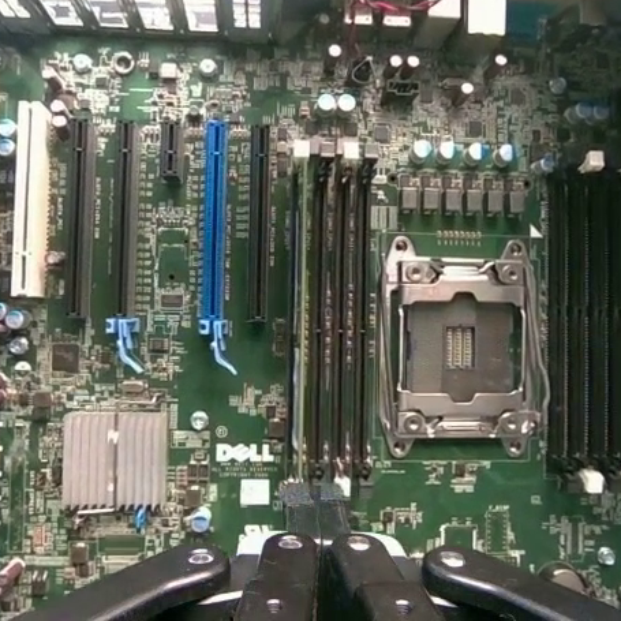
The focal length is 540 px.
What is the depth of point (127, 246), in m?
0.242
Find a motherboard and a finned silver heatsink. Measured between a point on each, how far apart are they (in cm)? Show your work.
Motherboard: at (277, 280), depth ~ 25.4 cm
Finned silver heatsink: at (113, 449), depth ~ 23.9 cm
Offset across the image ~ 10.5 cm
Depth offset = 25.4 - 23.9 = 1.5 cm
Distance = sqrt(offset across the image**2 + depth offset**2) = sqrt(10.5**2 + 1.5**2) = 10.6 cm
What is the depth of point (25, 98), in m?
0.250
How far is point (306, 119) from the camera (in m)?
0.257
